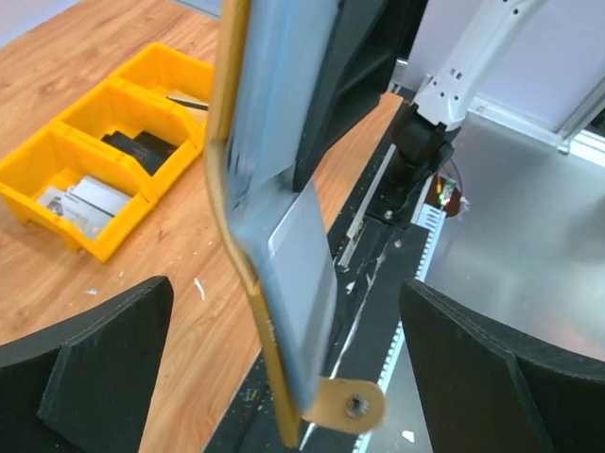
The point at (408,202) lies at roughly 26.6 inches from the camera.
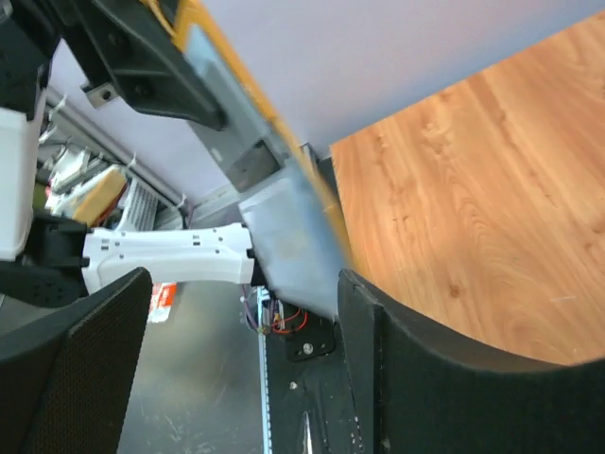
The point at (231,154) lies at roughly 7.7 inches from the camera.
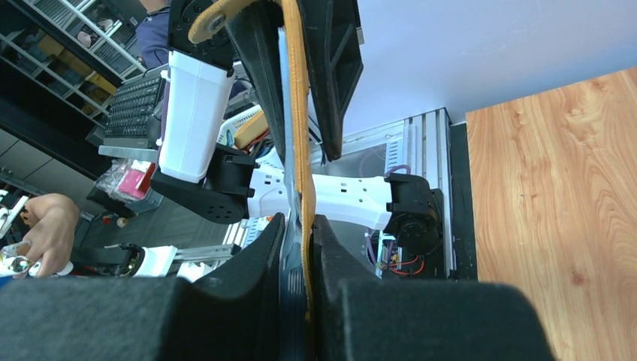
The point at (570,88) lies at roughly 21.8 inches from the camera.
